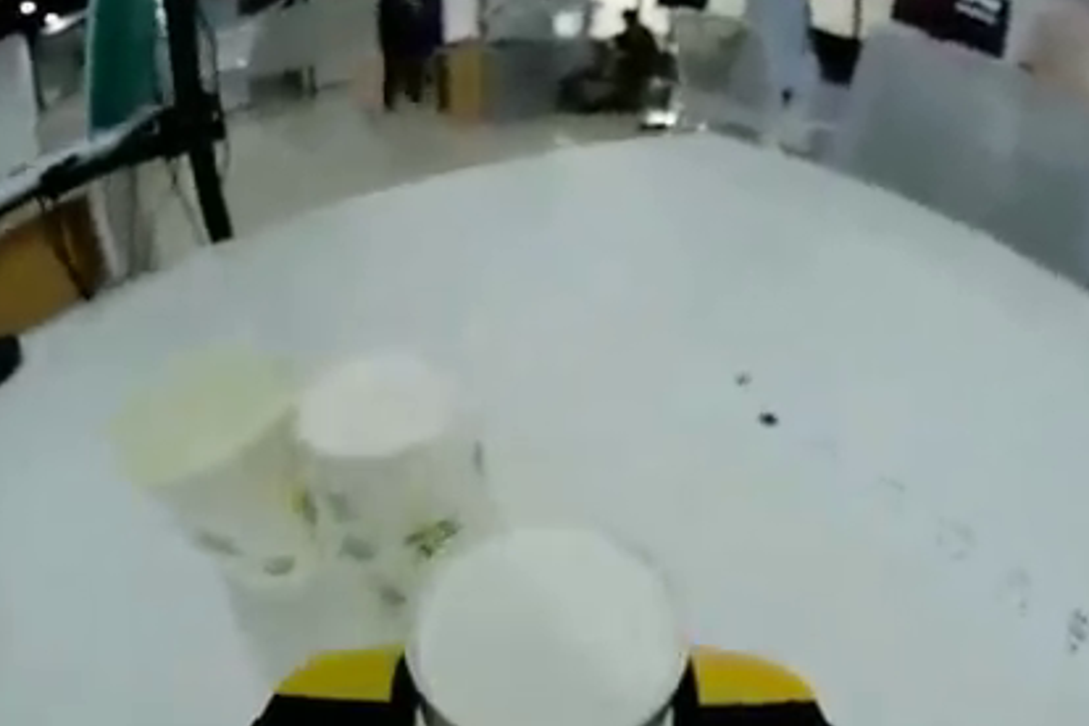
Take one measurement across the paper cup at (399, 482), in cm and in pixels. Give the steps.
Real size ≈ 5.0 cm
Opposite edges: (316, 500), (481, 465)
Size in the image = √((481 − 316)² + (500 − 465)²) = 169 px
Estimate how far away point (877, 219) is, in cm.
55.6
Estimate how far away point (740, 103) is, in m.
1.564
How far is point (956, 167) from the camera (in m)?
0.571
